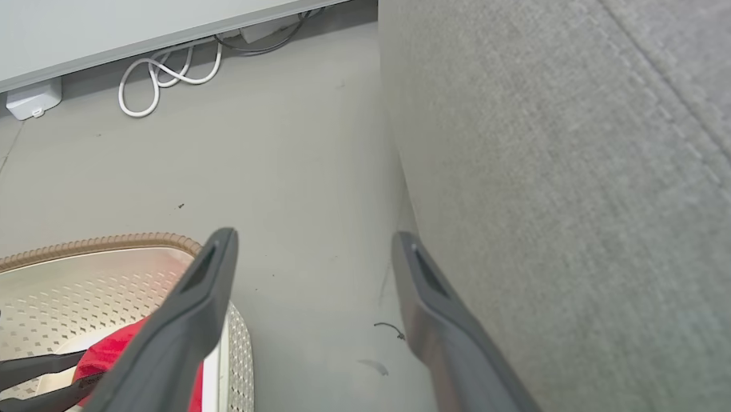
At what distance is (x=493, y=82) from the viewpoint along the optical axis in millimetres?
161

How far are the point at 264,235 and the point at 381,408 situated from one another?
0.239 metres

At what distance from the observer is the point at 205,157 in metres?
0.559

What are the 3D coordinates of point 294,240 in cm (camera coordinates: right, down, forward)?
(-8.7, 4.1, 47.0)

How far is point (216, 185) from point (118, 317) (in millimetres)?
214

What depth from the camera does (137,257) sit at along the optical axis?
0.313 m

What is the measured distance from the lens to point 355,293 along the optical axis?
428 millimetres

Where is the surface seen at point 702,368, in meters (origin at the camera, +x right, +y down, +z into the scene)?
(0.074, 0.036, 0.089)

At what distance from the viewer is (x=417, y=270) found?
0.089 metres

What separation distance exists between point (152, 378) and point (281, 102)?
590 millimetres

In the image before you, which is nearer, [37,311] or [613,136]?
[613,136]

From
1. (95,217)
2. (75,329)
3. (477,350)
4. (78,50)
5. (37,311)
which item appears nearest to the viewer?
(477,350)

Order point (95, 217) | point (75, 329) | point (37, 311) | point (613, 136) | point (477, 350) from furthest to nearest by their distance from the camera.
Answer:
1. point (95, 217)
2. point (75, 329)
3. point (37, 311)
4. point (613, 136)
5. point (477, 350)

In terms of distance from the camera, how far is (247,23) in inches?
24.81

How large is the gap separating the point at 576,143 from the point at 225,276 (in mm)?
108

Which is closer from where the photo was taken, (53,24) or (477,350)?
(477,350)

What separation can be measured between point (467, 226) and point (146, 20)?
0.633m

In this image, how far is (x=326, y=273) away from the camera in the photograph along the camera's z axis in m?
0.443

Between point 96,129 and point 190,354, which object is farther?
point 96,129

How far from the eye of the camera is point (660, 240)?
101 millimetres

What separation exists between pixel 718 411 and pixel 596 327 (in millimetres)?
31

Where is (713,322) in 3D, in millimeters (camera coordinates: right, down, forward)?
(75, 25, 89)

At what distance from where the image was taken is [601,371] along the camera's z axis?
11.0 cm
